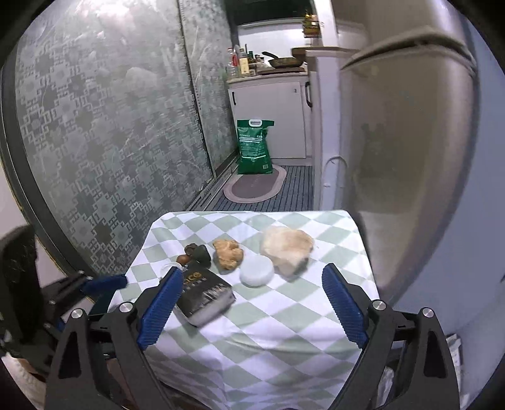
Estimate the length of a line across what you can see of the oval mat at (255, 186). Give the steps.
Actual size ≈ 42.4 cm
Endpoints: (224, 194), (284, 179)
Size in the image = √((284 - 224)² + (194 - 179)²) = 62 px
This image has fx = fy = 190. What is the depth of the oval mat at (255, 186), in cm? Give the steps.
Depth = focal length · actual size / size in the image = 190 · 42.4 / 62 = 129.9 cm
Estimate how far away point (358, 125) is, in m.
0.25
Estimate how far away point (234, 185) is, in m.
1.33
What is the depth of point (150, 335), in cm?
6.2
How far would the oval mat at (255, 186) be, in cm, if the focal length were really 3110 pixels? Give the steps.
Depth = focal length · actual size / size in the image = 3110 · 42.4 / 62 = 2126.8 cm
